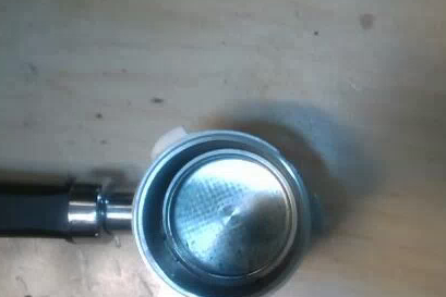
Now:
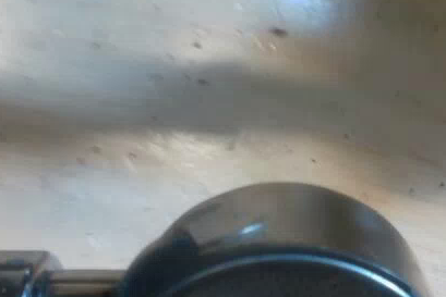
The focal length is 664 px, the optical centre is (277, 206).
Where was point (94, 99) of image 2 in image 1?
[26, 165]
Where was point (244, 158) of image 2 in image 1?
hidden
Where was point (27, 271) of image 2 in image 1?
moved
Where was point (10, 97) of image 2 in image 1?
out of view
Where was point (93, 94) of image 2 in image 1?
[25, 161]
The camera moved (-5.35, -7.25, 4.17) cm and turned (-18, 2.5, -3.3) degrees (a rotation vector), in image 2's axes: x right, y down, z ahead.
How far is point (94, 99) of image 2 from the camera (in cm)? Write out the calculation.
In image 1: (26, 165)
Lens distortion: small
Without the rotation = (26, 165) rotated by (18, -2.5, 3.3) degrees = (-19, -76)
Disparity in y = -76 - 99 = -175 px
Pixels from centre = -76 - 206 = -282 px
Depth = (focal length * move down - pixels from centre * move ahead) / disparity = (664 * (-7.25) - (-282) * 4.17) / (-175) = (-4814 - (-1175.94)) / (-175) = -3638.06 / (-175) = 20.8 cm
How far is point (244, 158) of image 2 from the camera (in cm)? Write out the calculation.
In image 1: hidden, so can't triangulate
Estimated depth ~ 20.8 cm
